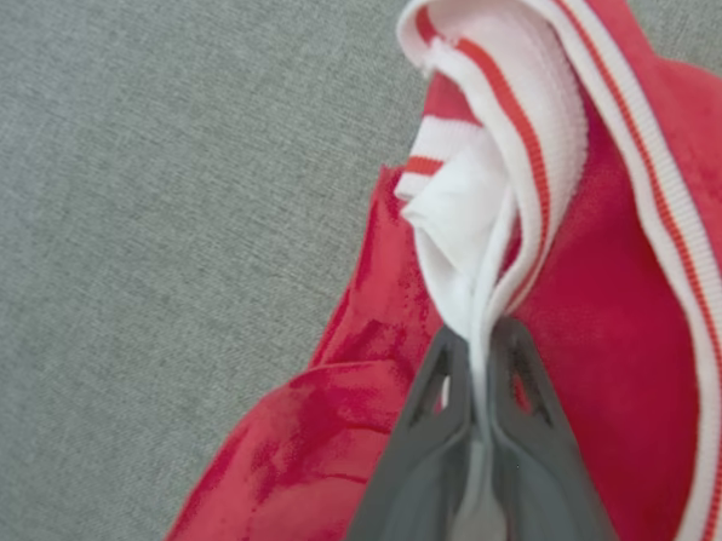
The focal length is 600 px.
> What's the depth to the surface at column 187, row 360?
17.2 centimeters
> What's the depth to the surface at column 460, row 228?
10.7 centimeters
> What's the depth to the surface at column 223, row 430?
16.4 centimeters
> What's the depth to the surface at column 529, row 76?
10.2 centimeters
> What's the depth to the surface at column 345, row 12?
18.2 centimeters
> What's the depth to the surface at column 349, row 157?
16.9 centimeters
